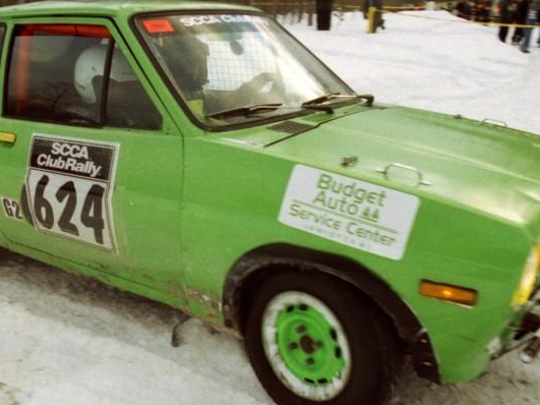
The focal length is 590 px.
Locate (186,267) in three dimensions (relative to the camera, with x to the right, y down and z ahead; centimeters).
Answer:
(-41, 31, 284)

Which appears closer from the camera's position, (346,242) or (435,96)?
(346,242)

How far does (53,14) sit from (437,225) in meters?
2.48

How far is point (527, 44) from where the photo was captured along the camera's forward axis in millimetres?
18771

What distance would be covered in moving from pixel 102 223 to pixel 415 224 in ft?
5.36

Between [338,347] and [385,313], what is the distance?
0.27 meters

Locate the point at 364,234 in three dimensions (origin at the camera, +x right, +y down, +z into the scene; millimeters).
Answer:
(365, 126, 2335)

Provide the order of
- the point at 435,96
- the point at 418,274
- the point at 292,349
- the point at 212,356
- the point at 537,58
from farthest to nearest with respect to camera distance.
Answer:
1. the point at 537,58
2. the point at 435,96
3. the point at 212,356
4. the point at 292,349
5. the point at 418,274

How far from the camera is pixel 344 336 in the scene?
97.6 inches

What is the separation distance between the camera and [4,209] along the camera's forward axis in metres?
3.51

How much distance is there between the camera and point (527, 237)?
7.06ft

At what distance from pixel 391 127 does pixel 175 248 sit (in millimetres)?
1267

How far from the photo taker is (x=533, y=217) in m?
2.30

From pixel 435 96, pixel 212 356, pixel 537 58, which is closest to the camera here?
pixel 212 356

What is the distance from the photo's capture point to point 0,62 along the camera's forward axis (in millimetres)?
3553

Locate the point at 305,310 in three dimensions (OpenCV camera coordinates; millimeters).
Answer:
(154, 474, 2586)

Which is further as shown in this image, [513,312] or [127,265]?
[127,265]

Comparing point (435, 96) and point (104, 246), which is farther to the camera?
point (435, 96)

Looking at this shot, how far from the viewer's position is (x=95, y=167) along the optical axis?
3.04 meters

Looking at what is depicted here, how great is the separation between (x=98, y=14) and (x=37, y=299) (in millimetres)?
1867

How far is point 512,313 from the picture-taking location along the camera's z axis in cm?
225

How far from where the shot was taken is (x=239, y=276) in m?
2.63

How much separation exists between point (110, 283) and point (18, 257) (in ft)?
5.17
